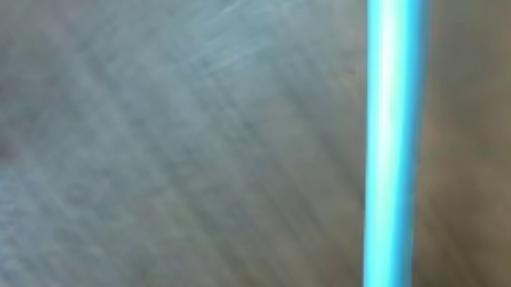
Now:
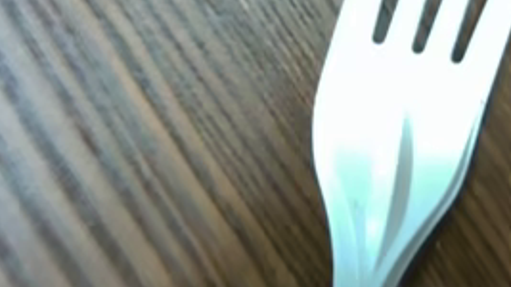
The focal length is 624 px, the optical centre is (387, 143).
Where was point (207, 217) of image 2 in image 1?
out of view
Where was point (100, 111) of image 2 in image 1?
out of view
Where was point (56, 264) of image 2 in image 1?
out of view
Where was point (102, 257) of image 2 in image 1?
out of view
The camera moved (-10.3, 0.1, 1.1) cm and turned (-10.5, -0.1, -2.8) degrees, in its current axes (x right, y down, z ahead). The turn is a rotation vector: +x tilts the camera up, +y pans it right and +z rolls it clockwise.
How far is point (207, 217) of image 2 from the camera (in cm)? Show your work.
Same point in image 1: out of view, so can't triangulate
Estimated depth ≈ 10.3 cm
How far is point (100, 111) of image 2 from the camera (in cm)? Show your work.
Same point in image 1: out of view, so can't triangulate
Estimated depth ≈ 10.0 cm
